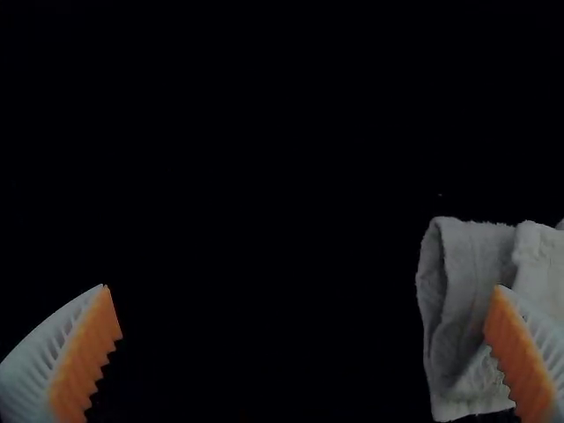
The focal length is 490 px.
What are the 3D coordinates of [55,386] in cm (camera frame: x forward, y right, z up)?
(8.5, -5.4, -3.6)

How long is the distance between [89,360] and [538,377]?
0.10 meters

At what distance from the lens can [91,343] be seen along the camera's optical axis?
0.342 ft

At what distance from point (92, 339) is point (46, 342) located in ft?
0.05

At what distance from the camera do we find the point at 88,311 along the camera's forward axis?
0.11m

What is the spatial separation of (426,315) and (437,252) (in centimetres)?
2.9

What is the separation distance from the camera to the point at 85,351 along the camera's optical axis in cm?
10.0

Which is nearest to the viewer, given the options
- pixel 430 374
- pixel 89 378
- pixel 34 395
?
pixel 34 395

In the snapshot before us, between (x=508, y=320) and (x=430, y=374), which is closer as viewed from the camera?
(x=508, y=320)

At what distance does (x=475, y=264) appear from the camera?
0.18m

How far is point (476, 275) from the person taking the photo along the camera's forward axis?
0.18 m

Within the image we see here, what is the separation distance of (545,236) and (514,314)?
70 mm

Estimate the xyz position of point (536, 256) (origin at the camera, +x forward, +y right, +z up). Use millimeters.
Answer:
(161, 84, -13)

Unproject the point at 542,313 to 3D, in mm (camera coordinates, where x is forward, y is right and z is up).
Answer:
(105, 58, -23)

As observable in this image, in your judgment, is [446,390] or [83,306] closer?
[83,306]

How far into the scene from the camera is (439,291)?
0.684 feet

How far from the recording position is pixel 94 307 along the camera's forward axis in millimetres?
109

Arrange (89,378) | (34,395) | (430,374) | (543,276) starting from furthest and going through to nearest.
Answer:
(430,374) → (543,276) → (89,378) → (34,395)

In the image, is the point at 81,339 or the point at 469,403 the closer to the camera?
the point at 81,339

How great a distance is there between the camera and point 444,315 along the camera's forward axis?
0.18m

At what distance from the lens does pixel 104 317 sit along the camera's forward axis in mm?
113

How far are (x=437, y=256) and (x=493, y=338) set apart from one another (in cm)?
9.3

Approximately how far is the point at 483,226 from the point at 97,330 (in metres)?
0.16
